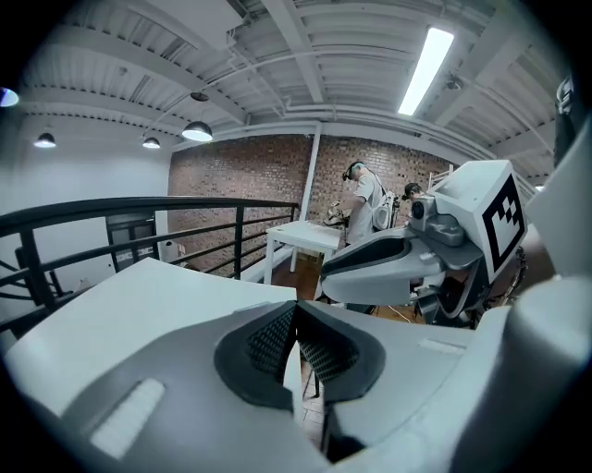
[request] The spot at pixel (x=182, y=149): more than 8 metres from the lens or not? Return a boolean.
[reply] false
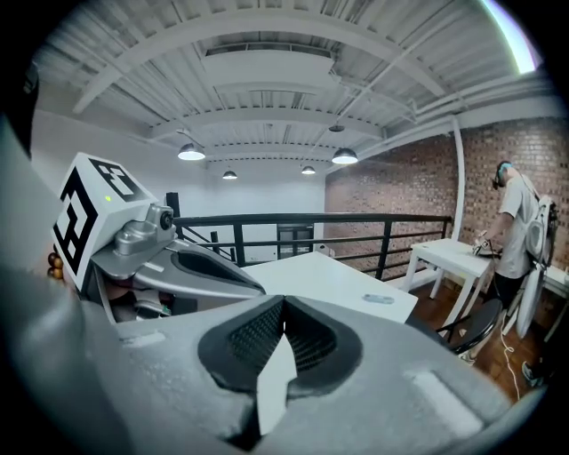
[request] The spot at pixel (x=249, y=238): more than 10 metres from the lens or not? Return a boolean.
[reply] false
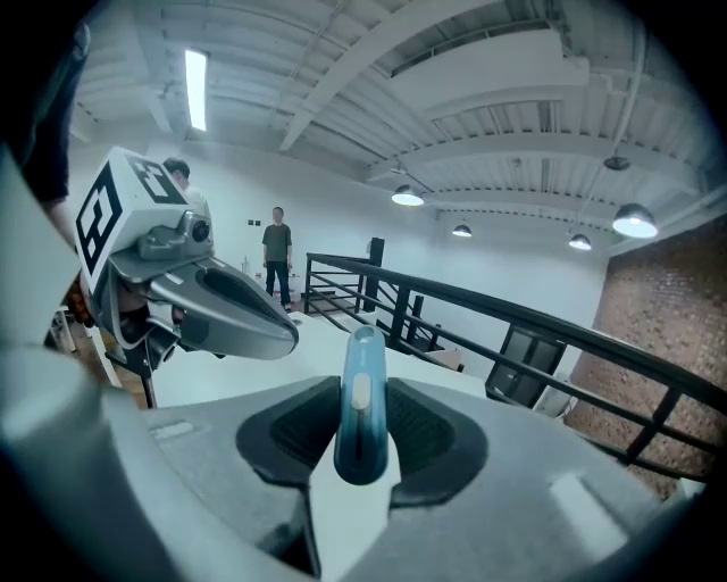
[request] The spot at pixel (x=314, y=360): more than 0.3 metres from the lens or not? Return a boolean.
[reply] true
